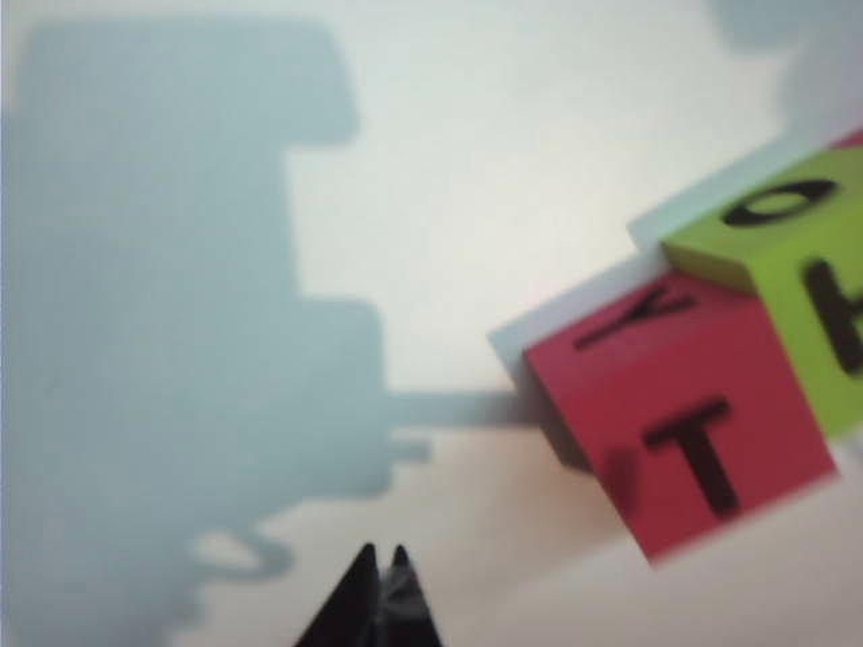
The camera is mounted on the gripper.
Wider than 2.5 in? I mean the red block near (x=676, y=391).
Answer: No.
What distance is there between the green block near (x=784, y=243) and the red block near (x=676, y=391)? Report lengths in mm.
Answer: 39 mm.
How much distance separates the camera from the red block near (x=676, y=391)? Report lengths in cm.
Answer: 14.1 cm.
